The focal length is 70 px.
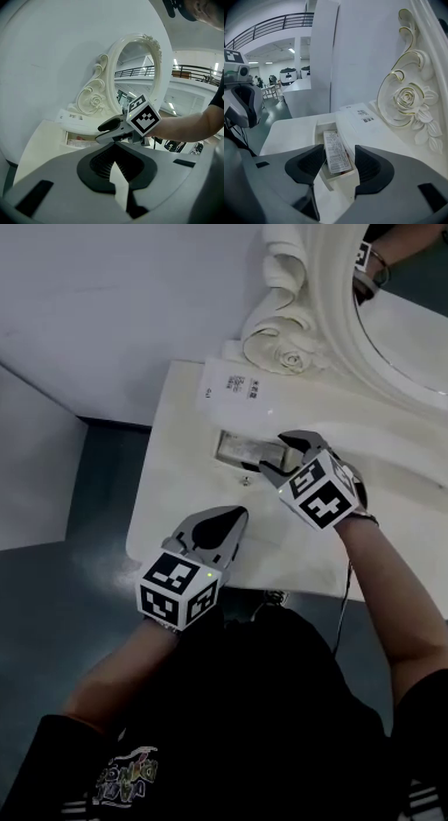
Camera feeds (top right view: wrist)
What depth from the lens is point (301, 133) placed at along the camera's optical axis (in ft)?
0.797

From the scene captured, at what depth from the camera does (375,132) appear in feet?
0.460

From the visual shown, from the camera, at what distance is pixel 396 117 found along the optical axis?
125mm

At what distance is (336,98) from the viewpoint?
0.675 m

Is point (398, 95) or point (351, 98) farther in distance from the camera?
point (351, 98)

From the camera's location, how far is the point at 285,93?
26.45 inches

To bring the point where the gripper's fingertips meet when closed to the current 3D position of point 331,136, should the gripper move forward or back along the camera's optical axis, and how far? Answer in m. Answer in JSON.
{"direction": "forward", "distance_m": 0.082}

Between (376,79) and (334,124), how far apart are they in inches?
8.53

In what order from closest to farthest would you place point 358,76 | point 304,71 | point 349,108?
point 349,108 < point 358,76 < point 304,71

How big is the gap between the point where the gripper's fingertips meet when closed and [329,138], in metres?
0.079

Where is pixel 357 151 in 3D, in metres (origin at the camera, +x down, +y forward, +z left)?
(0.058, 0.083, -0.031)

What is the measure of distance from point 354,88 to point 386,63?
0.688 feet

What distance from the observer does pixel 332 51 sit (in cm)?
57.1

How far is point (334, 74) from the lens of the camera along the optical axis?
637mm

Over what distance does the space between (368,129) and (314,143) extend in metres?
0.132

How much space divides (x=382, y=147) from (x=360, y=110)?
5.01 inches

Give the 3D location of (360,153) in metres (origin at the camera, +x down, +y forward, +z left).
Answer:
(0.056, 0.076, -0.032)

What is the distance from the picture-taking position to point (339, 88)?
570mm

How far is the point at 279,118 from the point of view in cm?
130.5

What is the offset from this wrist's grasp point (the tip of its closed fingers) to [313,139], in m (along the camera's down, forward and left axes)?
(0.010, 0.038, 0.055)

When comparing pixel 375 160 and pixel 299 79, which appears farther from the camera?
pixel 299 79

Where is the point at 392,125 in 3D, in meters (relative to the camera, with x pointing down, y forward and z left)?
(0.035, 0.136, -0.146)

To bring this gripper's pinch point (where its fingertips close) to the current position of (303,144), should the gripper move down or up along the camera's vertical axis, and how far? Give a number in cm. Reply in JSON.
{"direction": "down", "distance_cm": 5.8}

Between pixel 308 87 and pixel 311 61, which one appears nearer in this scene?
pixel 311 61

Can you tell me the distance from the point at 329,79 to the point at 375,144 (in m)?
0.801

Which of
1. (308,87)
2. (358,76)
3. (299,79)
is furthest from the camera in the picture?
(299,79)

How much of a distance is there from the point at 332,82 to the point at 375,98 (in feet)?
2.012
